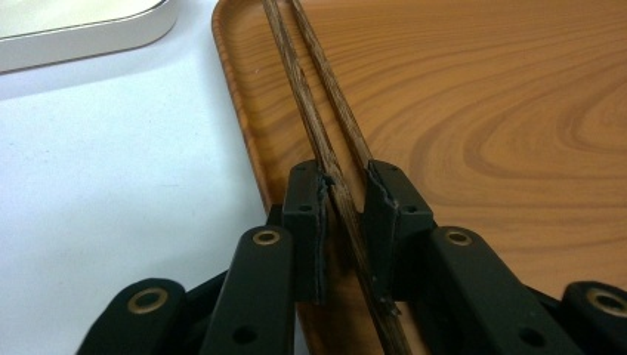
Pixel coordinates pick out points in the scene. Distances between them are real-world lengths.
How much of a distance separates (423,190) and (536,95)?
0.08 m

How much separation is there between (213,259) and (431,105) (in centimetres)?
10.6

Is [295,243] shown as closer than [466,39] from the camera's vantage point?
Yes

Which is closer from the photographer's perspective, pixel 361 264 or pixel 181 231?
pixel 361 264

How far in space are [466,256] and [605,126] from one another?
0.13 m

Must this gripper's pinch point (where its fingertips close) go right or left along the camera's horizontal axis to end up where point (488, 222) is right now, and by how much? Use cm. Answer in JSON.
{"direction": "right", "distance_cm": 5.2}

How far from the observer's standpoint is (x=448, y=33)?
0.16 metres

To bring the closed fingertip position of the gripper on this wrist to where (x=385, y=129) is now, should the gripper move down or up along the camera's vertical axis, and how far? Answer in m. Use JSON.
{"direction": "up", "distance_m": 0.027}

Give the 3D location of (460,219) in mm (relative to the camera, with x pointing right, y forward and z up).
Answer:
(51, 112, -15)

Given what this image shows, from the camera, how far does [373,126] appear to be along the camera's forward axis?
0.424 feet

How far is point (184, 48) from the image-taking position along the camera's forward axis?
15.0 cm

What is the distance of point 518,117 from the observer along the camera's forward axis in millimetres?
137

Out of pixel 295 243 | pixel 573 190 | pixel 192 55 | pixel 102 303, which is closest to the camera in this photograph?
pixel 295 243

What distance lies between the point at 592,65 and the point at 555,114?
4.5 cm

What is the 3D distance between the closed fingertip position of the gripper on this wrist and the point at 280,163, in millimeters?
25

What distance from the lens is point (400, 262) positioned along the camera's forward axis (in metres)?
0.07

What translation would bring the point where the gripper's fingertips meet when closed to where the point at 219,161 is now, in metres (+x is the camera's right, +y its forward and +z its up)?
(-0.045, 0.009, 0.014)

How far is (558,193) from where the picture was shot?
0.12 meters

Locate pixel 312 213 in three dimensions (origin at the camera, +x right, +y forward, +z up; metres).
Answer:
(0.000, 0.072, -0.008)

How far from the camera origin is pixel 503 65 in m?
0.15

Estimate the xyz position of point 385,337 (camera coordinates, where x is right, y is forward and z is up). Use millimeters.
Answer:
(17, 78, -39)

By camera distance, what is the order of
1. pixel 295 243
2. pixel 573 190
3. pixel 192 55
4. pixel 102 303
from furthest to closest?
pixel 192 55 → pixel 573 190 → pixel 102 303 → pixel 295 243

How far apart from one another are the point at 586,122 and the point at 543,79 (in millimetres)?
27

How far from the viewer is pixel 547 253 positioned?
10.9 cm

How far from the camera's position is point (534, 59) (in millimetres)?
156
